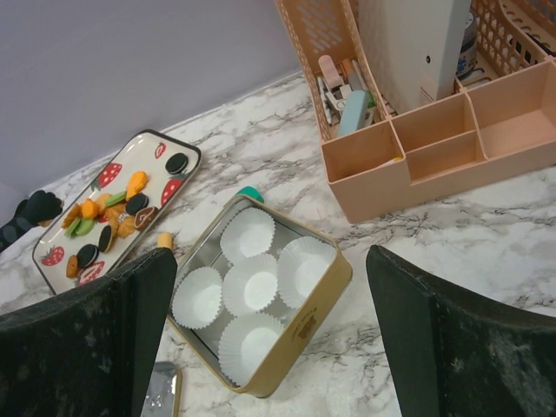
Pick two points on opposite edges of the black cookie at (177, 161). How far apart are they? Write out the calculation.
Physical span ≈ 4.3 cm
Edge pixels: (168, 171), (184, 155)
Apparent span = √((184 - 168)² + (171 - 155)²) = 23 px
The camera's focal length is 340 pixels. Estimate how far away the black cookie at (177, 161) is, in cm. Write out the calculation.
Distance = focal length · physical span / apparent span = 340 · 4.3 / 23 = 63.6 cm
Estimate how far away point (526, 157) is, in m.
0.352
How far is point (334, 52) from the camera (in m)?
0.574
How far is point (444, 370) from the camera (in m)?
0.078
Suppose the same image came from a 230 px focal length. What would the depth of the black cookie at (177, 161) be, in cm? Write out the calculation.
Distance = focal length · physical span / apparent span = 230 · 4.3 / 23 = 43.0 cm
